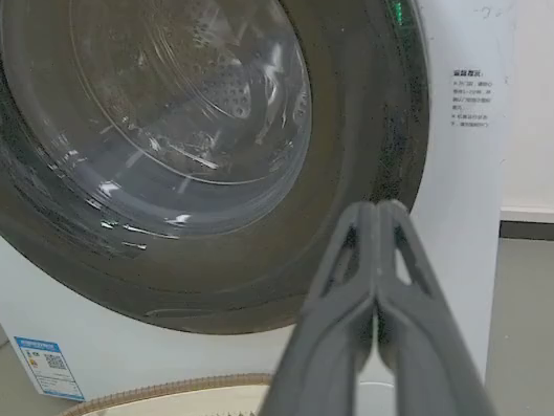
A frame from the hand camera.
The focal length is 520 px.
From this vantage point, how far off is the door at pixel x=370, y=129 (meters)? 0.383 meters
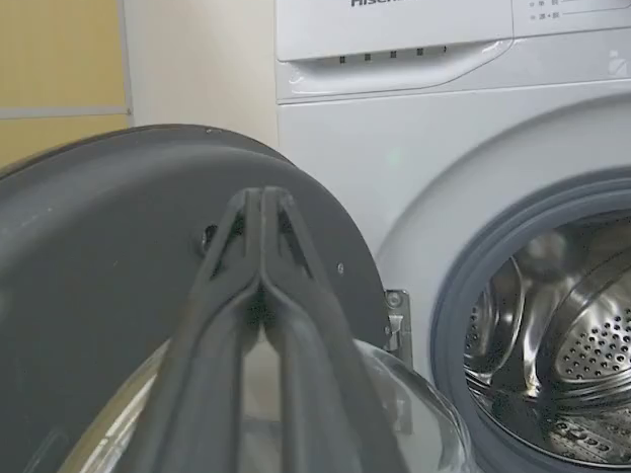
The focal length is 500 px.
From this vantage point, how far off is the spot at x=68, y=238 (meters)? 0.167 meters
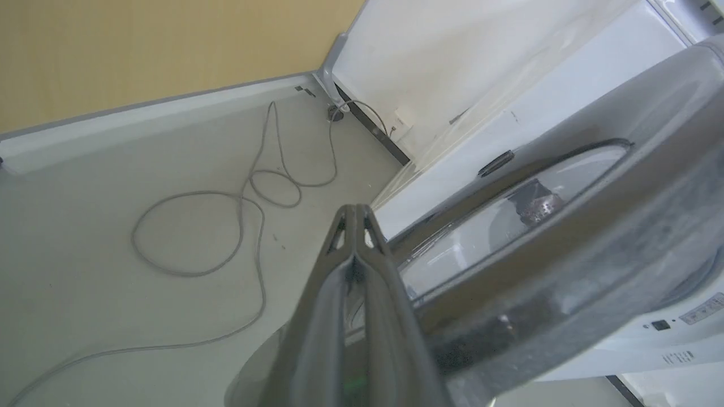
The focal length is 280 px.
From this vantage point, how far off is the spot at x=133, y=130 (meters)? 0.632 meters
